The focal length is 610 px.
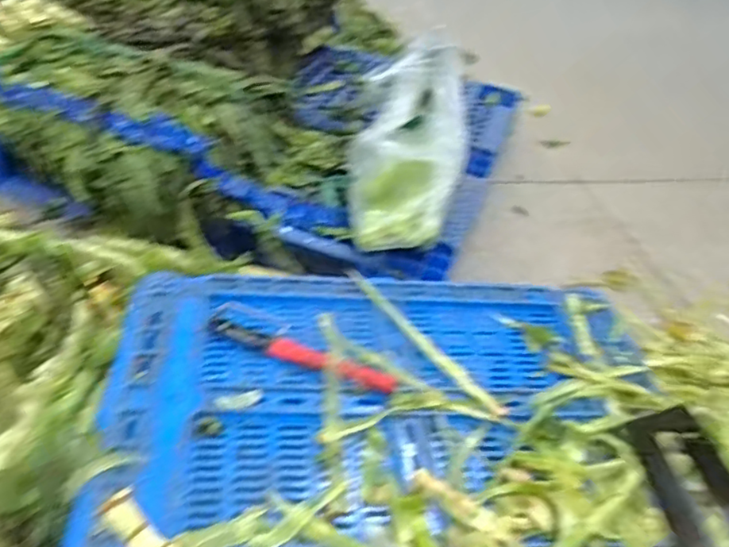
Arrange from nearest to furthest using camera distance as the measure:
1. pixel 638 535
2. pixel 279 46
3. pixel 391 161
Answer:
pixel 638 535 → pixel 391 161 → pixel 279 46

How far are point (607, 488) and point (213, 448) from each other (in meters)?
0.37

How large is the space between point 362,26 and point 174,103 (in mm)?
1404

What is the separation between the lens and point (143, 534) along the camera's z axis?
0.47 m

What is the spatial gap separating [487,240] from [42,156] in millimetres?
1070

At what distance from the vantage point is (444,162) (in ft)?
3.83

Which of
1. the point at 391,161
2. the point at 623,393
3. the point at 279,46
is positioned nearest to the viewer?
the point at 623,393

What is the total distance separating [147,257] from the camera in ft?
3.48

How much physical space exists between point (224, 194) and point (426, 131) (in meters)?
0.40

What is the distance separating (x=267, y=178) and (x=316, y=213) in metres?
0.14

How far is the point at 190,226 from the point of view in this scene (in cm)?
114.5

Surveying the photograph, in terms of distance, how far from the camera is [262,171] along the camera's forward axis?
1283 mm

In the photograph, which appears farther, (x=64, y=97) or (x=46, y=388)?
(x=64, y=97)

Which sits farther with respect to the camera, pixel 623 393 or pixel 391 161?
pixel 391 161

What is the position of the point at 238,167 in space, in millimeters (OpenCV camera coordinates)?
(-260, -219, 1235)

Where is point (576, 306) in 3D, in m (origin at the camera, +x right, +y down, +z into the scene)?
(0.262, 0.041, 0.765)

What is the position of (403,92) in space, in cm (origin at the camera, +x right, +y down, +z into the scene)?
(8.5, -39.4, 132.3)

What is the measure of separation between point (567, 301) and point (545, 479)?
26.6 centimetres

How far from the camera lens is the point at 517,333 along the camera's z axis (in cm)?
72.9

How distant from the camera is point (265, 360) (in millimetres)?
635

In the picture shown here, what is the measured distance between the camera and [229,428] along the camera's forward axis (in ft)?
1.88

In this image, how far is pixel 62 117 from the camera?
116.2 cm

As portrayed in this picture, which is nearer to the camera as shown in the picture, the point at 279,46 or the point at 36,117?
the point at 36,117
